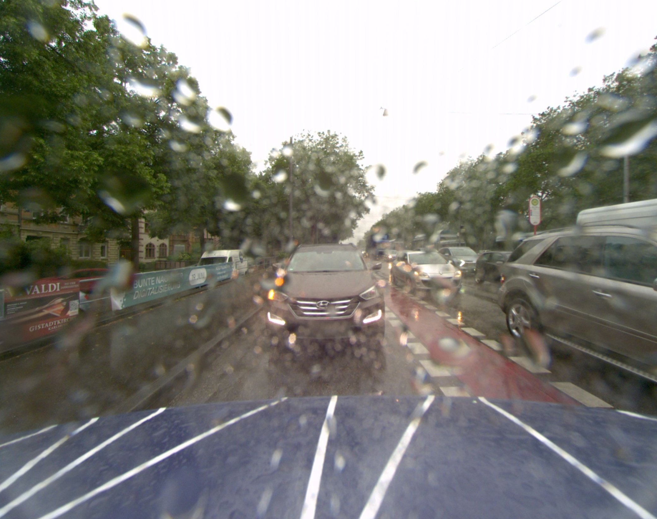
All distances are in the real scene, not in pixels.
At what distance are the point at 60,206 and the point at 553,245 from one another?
12.7 meters

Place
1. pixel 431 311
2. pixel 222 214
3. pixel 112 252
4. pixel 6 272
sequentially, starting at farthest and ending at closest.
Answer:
pixel 112 252 → pixel 222 214 → pixel 6 272 → pixel 431 311

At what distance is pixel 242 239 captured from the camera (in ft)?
129

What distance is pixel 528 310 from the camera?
426cm

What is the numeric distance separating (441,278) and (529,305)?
5.09 metres

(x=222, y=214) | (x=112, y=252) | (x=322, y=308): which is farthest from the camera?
(x=112, y=252)

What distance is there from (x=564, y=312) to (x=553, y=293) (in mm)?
261

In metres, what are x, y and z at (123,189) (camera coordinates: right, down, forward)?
(-7.59, -2.61, 10.75)

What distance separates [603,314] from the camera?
3.01 meters

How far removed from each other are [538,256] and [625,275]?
1317 millimetres

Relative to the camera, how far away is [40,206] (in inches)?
337

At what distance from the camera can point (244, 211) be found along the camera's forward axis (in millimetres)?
31848

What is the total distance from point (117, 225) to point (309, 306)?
1236 cm

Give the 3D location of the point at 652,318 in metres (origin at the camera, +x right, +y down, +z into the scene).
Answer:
(2.94, 0.53, 2.55)

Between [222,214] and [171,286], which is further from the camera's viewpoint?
[222,214]

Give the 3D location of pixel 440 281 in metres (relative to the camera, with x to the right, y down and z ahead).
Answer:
(3.62, 0.72, 9.19)

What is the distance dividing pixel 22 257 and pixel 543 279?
26239 mm

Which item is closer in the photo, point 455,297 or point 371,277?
point 371,277

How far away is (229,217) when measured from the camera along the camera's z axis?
2918cm

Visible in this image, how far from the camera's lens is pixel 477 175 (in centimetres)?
4890

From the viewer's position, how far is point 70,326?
512cm

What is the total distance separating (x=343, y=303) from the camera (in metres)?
4.10

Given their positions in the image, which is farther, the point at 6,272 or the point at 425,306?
the point at 6,272
